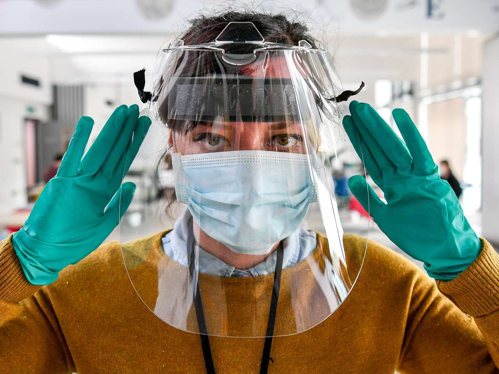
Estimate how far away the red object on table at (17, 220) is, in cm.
407.4
